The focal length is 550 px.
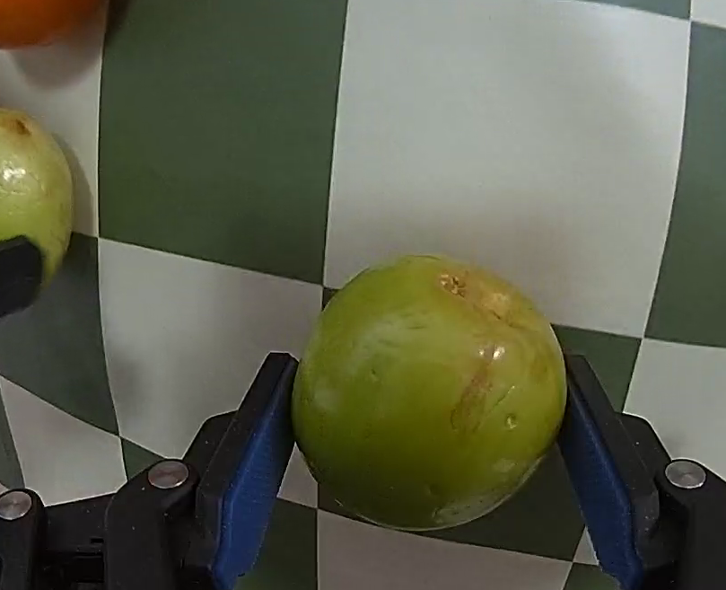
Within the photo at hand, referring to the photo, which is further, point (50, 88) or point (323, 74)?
point (50, 88)

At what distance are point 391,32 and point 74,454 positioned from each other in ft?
0.597

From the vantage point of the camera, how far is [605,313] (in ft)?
0.363

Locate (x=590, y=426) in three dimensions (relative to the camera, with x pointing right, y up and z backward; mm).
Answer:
(39, -24, -89)

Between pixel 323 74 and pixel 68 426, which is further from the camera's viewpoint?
pixel 68 426

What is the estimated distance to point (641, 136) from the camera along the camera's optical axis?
96 millimetres

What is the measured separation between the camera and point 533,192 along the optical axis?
0.351ft

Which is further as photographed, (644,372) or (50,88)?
(50,88)

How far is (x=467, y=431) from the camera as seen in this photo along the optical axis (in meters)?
0.084

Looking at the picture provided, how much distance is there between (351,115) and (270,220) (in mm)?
31

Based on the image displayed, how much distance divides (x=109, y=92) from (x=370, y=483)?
11.6 centimetres

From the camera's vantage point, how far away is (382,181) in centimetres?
11.6

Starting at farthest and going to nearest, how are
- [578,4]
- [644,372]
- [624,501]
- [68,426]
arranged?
[68,426], [644,372], [578,4], [624,501]

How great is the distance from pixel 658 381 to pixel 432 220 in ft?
0.206

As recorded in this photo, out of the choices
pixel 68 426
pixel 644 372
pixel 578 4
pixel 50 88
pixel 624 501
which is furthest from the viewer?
pixel 68 426

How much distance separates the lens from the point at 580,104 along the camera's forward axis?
0.322 ft

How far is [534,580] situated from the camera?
13.9 centimetres

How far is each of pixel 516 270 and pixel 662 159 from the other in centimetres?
3.9

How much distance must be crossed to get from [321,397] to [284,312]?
1.74 inches

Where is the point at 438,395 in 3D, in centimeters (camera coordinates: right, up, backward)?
(1.1, -1.6, -8.4)

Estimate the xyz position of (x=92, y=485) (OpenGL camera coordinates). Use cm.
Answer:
(-10.4, -7.5, -18.7)

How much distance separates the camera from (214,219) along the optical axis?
0.131 meters

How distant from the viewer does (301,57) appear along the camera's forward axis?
0.112 meters
